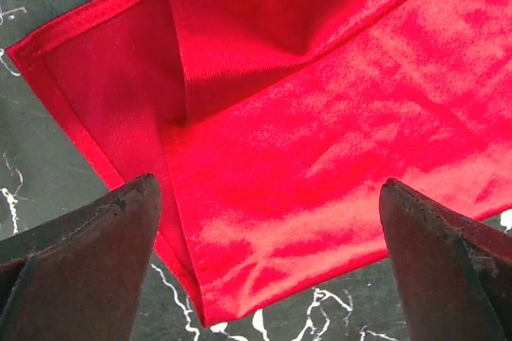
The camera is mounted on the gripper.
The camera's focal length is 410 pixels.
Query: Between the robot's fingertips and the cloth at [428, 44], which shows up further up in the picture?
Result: The cloth at [428, 44]
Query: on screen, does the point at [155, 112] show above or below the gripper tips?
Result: Above
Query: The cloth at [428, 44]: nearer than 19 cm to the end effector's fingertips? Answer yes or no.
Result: Yes
